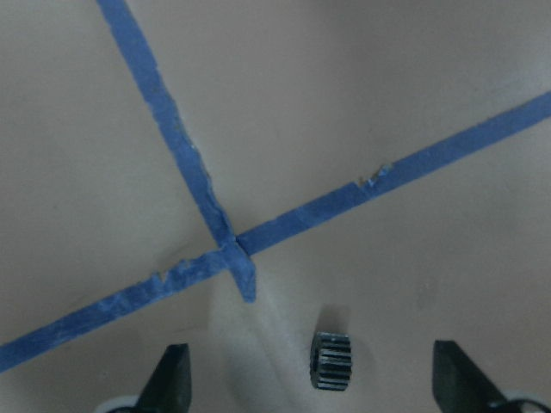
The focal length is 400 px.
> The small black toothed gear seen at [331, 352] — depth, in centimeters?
15.8 centimeters.
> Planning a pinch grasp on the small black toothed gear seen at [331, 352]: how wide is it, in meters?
0.016 meters.
